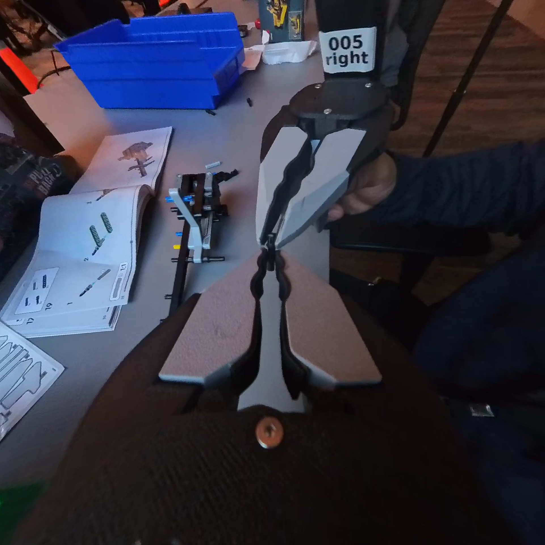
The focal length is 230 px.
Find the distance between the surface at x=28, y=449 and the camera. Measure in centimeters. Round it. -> 17 centimeters
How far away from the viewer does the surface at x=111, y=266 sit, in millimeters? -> 255 millimeters
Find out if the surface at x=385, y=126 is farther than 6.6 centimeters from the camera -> yes
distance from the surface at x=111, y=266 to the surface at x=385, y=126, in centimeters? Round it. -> 29 centimeters
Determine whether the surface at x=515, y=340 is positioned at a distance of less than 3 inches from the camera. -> no
